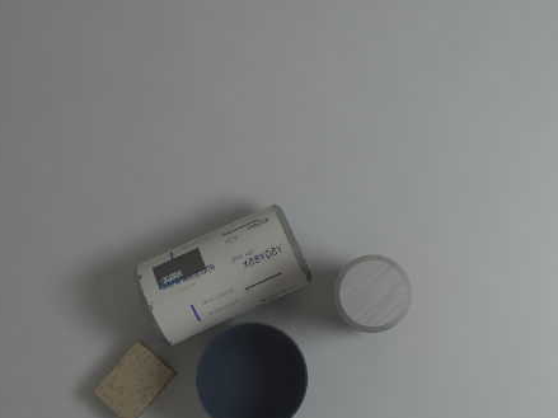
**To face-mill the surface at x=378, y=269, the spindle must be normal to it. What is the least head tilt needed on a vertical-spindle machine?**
0°

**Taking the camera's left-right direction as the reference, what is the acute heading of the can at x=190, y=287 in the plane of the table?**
24°

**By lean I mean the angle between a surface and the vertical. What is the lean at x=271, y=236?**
76°

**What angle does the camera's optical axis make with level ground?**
83°

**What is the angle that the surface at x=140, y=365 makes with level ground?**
0°

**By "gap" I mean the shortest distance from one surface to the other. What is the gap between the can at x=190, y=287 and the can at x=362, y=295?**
0.8 inches

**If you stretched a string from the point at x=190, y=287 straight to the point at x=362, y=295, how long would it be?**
5.7 inches

